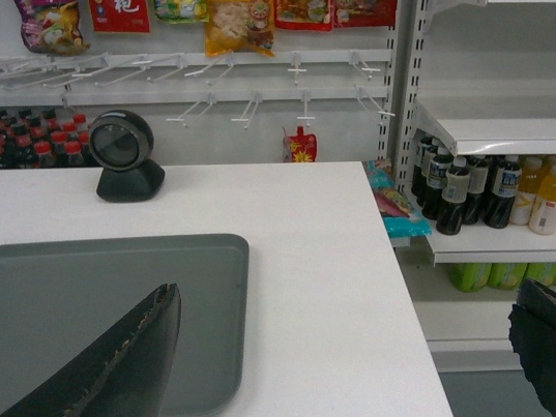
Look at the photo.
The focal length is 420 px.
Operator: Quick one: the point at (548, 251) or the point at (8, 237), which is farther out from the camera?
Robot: the point at (548, 251)
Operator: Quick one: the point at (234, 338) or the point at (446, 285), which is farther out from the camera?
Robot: the point at (446, 285)
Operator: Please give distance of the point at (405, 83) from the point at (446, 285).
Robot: 24.3 inches
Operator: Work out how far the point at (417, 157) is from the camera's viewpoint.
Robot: 46.8 inches
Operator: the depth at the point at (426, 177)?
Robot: 44.6 inches
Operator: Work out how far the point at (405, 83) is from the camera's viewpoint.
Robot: 44.4 inches
